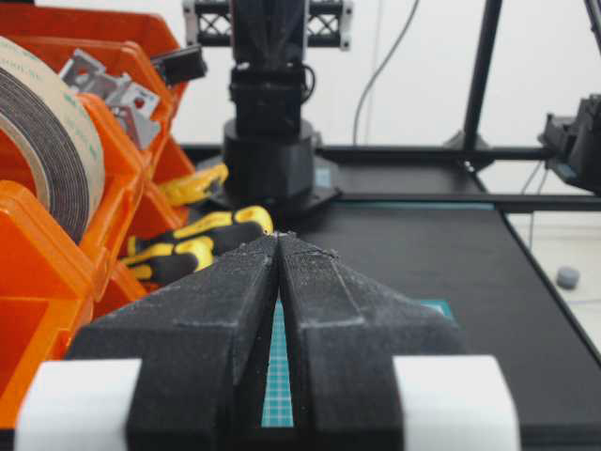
The camera sees the spot at pixel column 125, row 224 at a depth of 30cm.
Between the spot at pixel column 341, row 65 and the spot at pixel column 125, row 224, the distance is 188cm.
Between the spot at pixel column 358, row 185 and the spot at pixel column 511, row 54, the nearer to the camera turns out to be the spot at pixel column 358, row 185.
Taking depth into account, the spot at pixel column 358, row 185 and the spot at pixel column 511, row 54 are 142cm apart.
Looking through the camera, the spot at pixel column 343, row 164 is about 100cm away.
The spot at pixel column 341, row 65 has a depth from the camera of 208cm.
Along the camera's viewing axis, the spot at pixel column 576, row 39 is 207cm out.
Measured from the camera, the spot at pixel column 498, row 75 is 211cm away.
